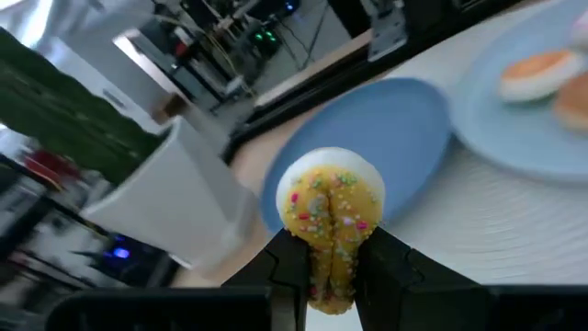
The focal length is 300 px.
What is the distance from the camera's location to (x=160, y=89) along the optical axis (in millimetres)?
4932

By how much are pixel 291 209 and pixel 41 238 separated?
3600 millimetres

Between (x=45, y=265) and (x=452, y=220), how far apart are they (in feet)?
10.09

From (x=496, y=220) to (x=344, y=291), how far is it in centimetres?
14.7

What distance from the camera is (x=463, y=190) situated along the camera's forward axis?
0.21m

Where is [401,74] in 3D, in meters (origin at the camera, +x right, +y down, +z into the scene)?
(0.127, -0.113, 0.356)

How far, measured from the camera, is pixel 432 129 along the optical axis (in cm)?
24.2

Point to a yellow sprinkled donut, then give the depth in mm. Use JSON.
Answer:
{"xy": [331, 204], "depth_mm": 79}

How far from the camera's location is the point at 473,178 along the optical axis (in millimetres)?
210

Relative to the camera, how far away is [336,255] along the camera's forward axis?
0.08m

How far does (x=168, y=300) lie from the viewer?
3.5cm

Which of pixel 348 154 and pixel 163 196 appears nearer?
pixel 348 154

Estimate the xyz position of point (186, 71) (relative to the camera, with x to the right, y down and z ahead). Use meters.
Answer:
(-1.542, -1.355, 4.141)

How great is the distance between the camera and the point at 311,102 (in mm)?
461

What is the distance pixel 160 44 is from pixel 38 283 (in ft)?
9.70

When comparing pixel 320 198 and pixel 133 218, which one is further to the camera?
pixel 133 218

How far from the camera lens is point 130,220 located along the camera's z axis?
0.929 ft

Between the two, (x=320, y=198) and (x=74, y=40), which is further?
(x=74, y=40)
